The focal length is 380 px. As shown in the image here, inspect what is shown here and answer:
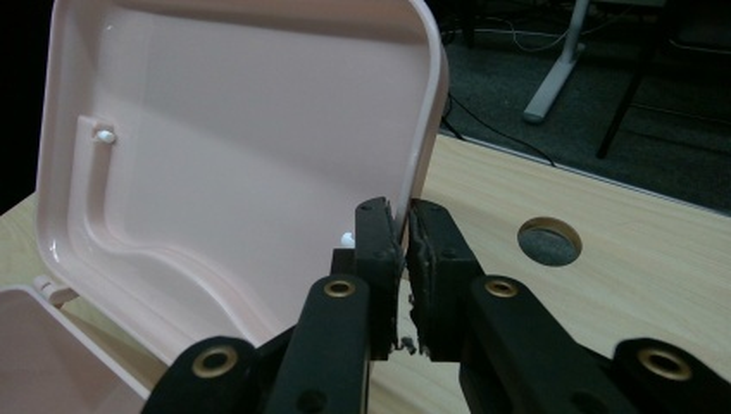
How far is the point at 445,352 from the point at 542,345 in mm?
26

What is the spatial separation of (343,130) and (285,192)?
0.043 metres

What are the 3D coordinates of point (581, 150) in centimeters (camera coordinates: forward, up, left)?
(118.5, 17.6, -69.0)

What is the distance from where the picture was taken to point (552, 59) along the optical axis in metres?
1.493

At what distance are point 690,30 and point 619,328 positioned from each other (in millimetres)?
898

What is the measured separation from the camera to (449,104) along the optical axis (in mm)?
1419

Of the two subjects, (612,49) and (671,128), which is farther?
(612,49)

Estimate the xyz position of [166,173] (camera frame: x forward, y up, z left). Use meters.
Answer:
(0.217, 0.019, 0.115)

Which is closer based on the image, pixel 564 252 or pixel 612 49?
pixel 564 252

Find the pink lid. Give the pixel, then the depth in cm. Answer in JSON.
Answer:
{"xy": [233, 156], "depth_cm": 19.5}

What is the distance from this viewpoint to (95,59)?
231mm

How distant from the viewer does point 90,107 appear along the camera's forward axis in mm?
233

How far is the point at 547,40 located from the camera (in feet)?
5.126

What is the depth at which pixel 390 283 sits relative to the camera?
7.9cm

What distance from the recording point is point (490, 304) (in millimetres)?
66

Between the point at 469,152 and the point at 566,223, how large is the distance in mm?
117

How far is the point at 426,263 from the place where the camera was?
80 millimetres
